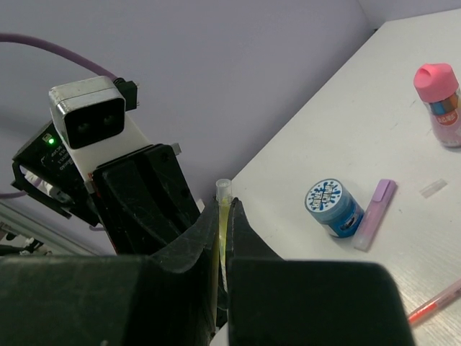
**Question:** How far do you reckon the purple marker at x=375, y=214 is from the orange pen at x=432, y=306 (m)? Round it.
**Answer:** 0.14m

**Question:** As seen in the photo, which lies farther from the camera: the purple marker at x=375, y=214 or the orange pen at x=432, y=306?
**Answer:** the purple marker

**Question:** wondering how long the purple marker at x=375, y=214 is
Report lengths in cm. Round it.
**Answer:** 12cm

